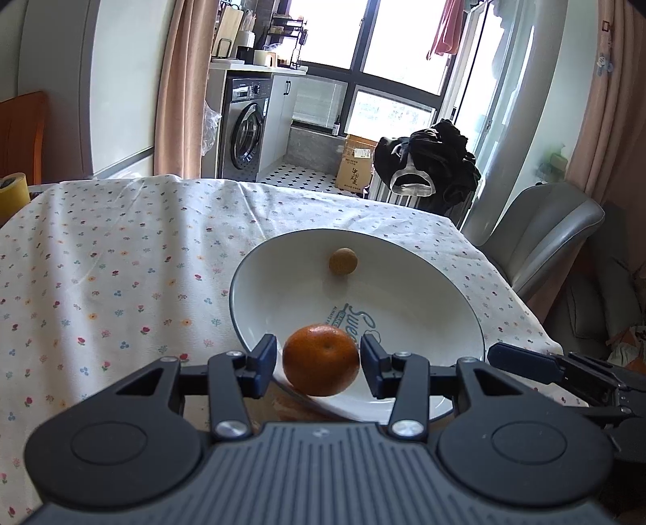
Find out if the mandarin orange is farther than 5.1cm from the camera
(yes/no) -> yes
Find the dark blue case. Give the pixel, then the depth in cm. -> I'd need a view that shows the dark blue case, and this one doesn't.
